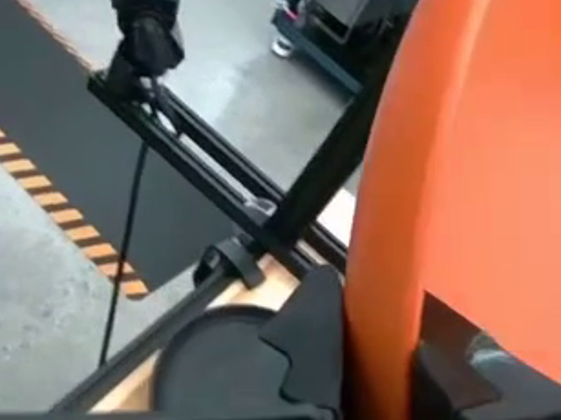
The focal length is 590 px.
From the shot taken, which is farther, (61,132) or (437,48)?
(61,132)

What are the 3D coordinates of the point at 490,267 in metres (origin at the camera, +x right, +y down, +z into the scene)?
(0.049, 0.013, 0.137)

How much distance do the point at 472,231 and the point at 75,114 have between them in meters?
1.637

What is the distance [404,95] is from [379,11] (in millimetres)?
2458

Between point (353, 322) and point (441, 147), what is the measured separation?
27mm

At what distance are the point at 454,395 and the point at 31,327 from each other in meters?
1.243

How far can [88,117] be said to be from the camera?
1.641 metres

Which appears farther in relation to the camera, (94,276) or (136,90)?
(94,276)

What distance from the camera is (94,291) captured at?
1287 mm

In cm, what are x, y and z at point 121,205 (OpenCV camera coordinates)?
(-39.6, -1.3, 147.8)

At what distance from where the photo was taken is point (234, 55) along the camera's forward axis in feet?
7.154

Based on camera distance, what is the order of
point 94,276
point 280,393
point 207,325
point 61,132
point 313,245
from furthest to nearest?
point 61,132 → point 94,276 → point 313,245 → point 207,325 → point 280,393

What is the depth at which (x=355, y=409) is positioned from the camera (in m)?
0.082

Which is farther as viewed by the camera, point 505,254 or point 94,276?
point 94,276

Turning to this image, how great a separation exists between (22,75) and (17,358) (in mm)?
858

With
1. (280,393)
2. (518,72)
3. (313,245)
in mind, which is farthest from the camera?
(313,245)

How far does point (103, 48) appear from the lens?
1.872 metres

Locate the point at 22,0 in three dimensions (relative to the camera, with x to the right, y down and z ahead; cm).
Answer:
(-81.9, -66.6, 185.2)

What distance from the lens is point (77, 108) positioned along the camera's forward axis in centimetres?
164.1

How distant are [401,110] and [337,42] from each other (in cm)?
245.2

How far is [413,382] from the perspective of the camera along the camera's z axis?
6.9 cm

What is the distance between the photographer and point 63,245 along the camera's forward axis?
4.359 ft

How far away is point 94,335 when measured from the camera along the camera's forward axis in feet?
4.007
